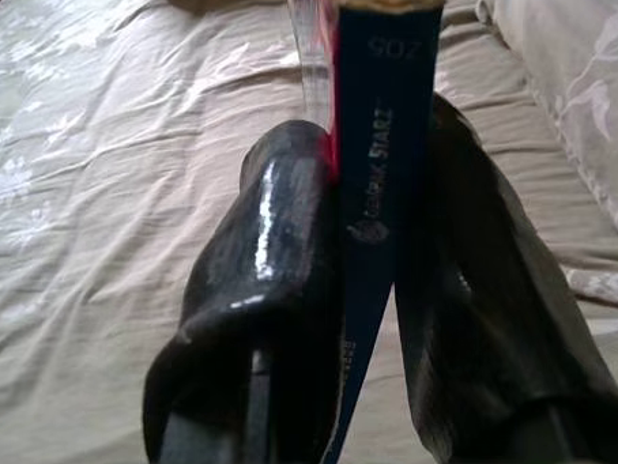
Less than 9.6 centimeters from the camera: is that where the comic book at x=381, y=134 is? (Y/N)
Y
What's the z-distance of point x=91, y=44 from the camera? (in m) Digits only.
0.884
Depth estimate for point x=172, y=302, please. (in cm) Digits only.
52.5
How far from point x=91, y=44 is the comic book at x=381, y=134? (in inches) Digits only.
37.1
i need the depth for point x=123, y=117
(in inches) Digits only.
29.3
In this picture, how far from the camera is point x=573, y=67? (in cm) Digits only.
48.6
